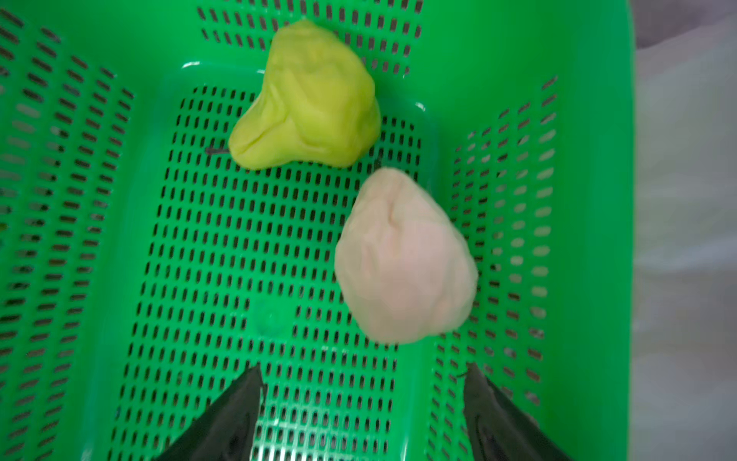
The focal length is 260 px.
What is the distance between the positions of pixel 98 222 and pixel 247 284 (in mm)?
90

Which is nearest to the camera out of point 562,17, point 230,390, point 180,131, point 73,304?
point 230,390

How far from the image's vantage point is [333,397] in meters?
0.164

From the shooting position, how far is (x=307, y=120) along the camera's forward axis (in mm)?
129

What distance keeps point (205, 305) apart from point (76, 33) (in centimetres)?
15.1

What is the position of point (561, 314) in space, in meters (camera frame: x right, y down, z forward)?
(0.070, 0.027, 0.090)

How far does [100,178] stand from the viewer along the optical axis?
150 millimetres

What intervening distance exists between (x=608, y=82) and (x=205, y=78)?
21.8cm

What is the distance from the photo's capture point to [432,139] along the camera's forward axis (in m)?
0.181

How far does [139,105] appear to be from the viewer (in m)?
0.166

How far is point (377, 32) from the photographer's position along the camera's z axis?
0.498ft

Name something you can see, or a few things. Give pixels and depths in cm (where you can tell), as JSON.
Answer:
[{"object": "green mesh basket", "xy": [80, 200]}, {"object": "cream-white pear", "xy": [402, 256], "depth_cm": 11.5}, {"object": "green pear", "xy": [311, 100], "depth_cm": 12.6}]

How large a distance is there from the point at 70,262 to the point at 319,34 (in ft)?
0.579

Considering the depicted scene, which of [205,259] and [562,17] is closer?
[562,17]

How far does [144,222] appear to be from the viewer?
6.61 inches

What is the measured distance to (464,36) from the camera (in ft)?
0.450

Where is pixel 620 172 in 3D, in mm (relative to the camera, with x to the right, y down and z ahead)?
(83, -18, 82)

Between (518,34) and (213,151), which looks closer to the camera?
(518,34)
